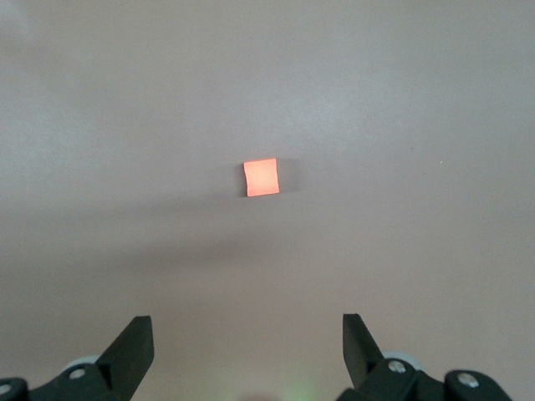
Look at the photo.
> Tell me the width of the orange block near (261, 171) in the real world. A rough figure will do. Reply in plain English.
Best guess: 6 centimeters.
